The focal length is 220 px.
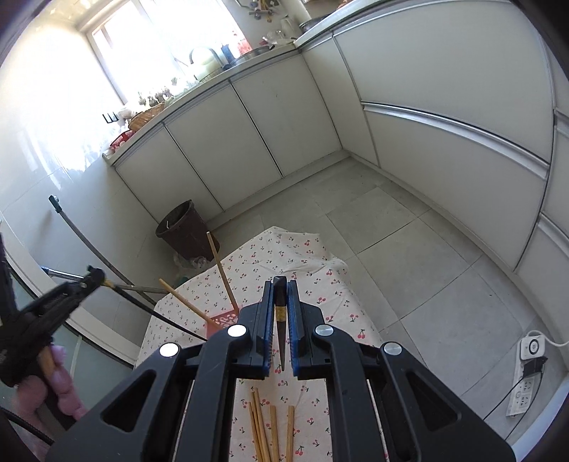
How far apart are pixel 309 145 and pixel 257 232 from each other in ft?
1.873

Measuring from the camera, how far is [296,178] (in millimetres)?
1271

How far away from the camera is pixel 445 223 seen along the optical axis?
2.091 ft

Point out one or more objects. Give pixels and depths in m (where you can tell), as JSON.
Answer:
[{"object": "power strip", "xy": [525, 385]}, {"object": "cherry-print cloth", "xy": [302, 263], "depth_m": 0.470}, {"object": "pink holder", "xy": [222, 321]}]

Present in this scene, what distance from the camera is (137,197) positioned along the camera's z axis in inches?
42.68

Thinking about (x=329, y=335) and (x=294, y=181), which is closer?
(x=329, y=335)

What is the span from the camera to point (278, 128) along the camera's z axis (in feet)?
3.515

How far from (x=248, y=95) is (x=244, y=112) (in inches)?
3.88

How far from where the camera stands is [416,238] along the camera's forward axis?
0.666m

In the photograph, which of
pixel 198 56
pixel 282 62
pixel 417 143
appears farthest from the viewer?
pixel 198 56

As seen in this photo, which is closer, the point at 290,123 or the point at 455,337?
the point at 455,337

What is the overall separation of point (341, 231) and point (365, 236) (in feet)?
0.363

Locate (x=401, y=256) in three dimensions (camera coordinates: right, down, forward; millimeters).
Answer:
(404, 73, 651)

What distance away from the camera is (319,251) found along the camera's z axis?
0.544 meters

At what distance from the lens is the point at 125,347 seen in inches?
19.10

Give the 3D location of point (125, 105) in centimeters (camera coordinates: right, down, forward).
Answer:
(-121.1, -100.8, 115.6)

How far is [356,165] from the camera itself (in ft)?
3.855

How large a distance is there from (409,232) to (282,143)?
0.795 metres
